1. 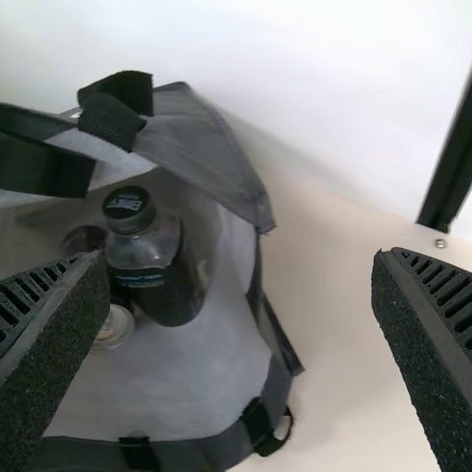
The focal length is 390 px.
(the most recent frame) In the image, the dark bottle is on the left.
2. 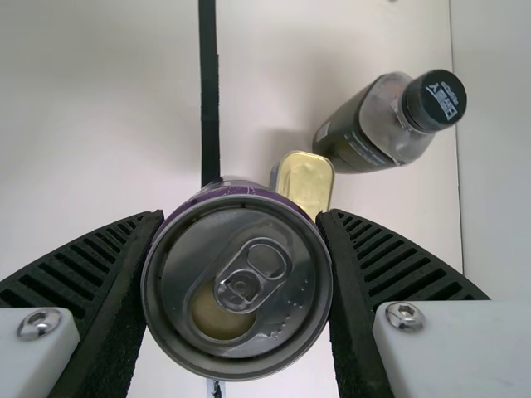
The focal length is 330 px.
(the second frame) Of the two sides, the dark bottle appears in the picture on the right.
